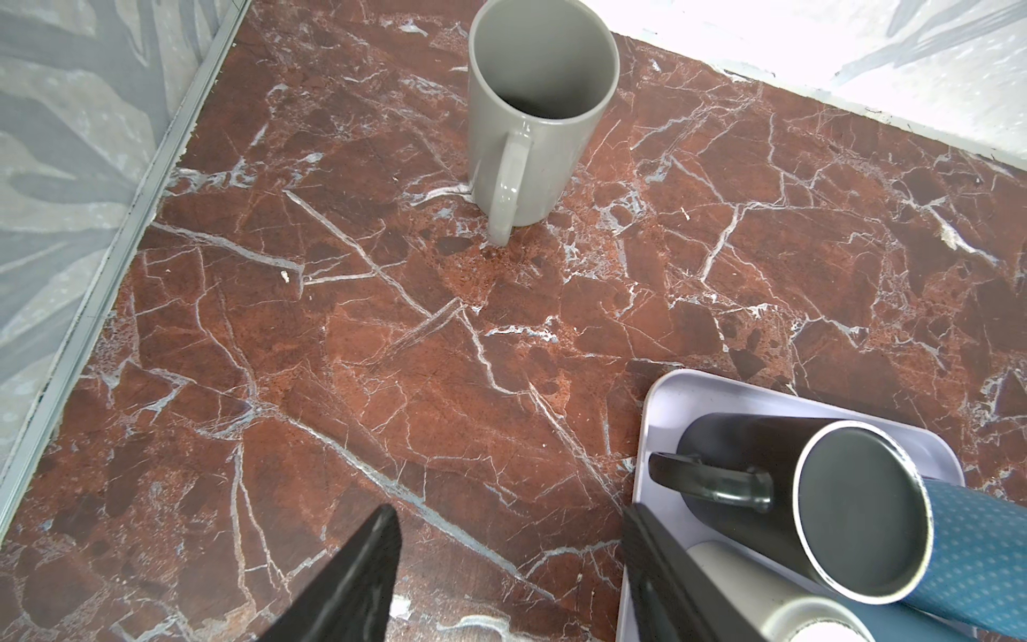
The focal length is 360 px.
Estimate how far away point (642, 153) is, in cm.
32.1
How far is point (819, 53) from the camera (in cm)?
36.2
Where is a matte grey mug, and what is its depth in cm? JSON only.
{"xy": [543, 70], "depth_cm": 23.0}
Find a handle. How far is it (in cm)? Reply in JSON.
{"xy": [675, 471], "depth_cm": 20.0}
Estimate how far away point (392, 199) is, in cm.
28.0
